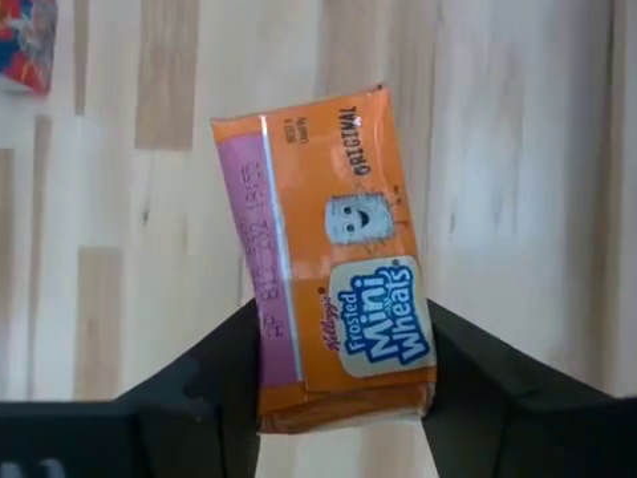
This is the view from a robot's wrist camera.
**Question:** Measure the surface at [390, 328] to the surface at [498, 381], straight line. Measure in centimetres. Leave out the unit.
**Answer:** 2.2

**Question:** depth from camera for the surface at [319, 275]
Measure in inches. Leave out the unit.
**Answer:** 3.4

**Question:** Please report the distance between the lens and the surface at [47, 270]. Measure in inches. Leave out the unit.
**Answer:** 12.5

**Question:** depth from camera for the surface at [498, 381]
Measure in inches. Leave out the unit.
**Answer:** 2.6

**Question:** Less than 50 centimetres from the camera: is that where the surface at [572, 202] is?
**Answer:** Yes.

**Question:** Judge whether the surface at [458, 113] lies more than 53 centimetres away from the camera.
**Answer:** No.

